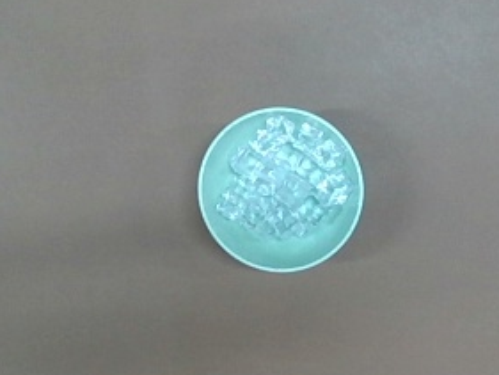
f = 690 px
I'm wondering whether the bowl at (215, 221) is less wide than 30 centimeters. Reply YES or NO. YES.
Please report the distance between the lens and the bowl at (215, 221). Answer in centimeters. 57.4 centimeters.
